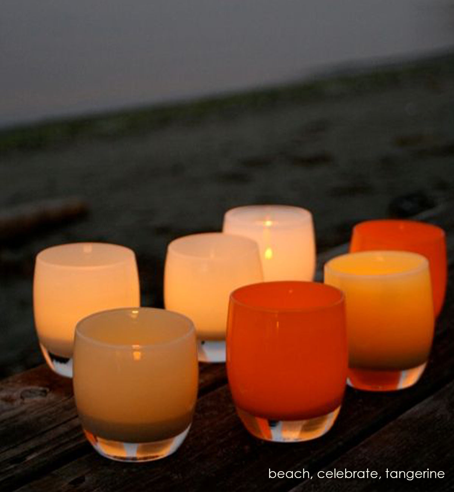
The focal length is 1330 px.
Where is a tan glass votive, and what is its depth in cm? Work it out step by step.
Location: (135, 381)
Opposite edges: (135, 309), (135, 461)
Span in pixels = 461 − 309 = 152 px
True span ≈ 10.2 cm
Distance = focal length × true span / span in pixels = 1330 × 10.2 / 152 = 89.2 cm
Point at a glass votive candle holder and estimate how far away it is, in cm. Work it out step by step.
Location: (287, 357)
Opposite edges: (286, 282), (288, 442)
Span in pixels = √((288 − 286)² + (442 − 282)²) = 160 px
True span ≈ 11.0 cm
Distance = focal length × true span / span in pixels = 1330 × 11.0 / 160 = 91.4 cm
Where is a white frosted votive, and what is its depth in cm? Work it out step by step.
Location: (209, 283)
Opposite edges: (199, 359), (216, 232)
Span in pixels = √((216 − 199)² + (359 − 232)²) = 128 px
True span ≈ 10.5 cm
Distance = focal length × true span / span in pixels = 1330 × 10.5 / 128 = 109.1 cm
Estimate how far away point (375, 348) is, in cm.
101.7
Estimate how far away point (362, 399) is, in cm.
101.3
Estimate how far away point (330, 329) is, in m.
0.92
